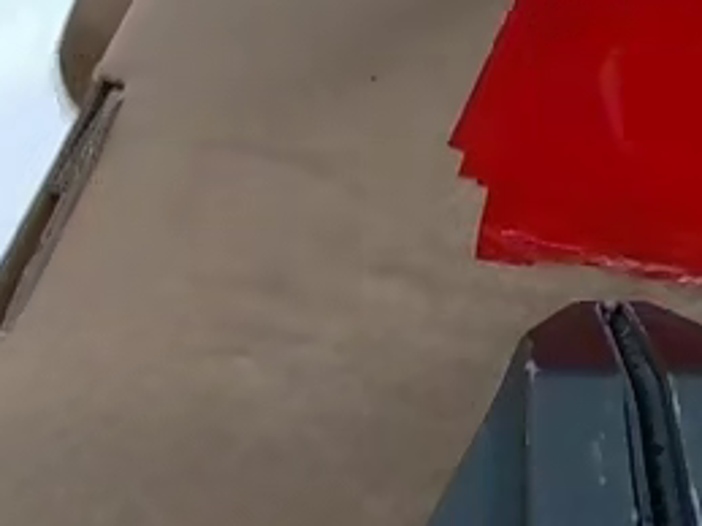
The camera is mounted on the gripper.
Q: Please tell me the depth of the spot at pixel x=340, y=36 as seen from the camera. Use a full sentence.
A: In this image, the depth of the spot at pixel x=340, y=36 is roughly 133 mm.
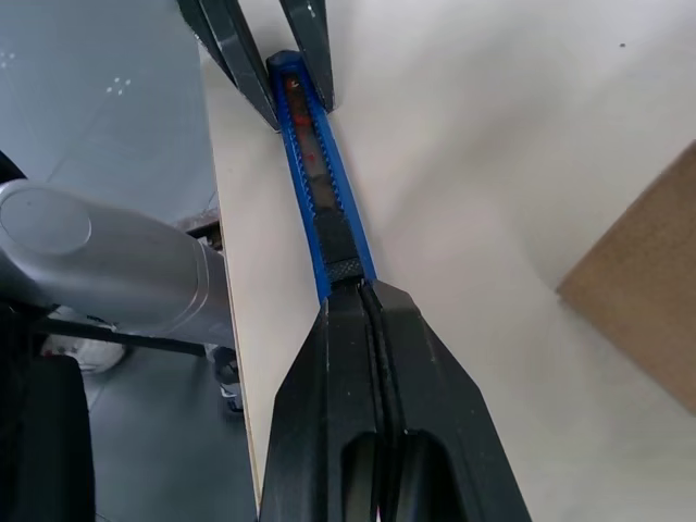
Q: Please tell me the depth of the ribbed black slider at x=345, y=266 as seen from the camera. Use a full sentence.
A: In this image, the depth of the ribbed black slider at x=345, y=266 is roughly 102 mm.
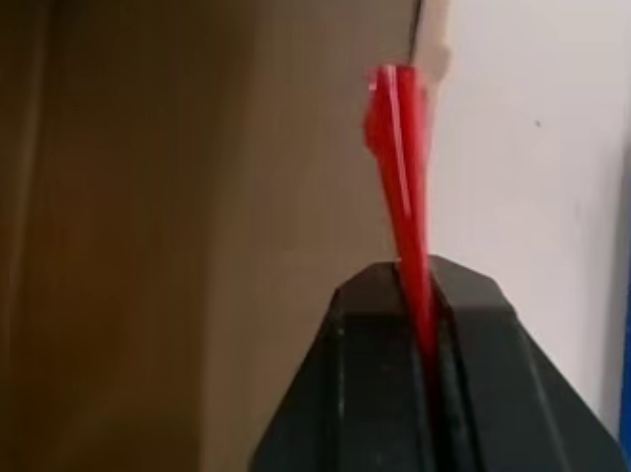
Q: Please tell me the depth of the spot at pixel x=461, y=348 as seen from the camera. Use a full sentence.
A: In this image, the depth of the spot at pixel x=461, y=348 is roughly 69 mm.
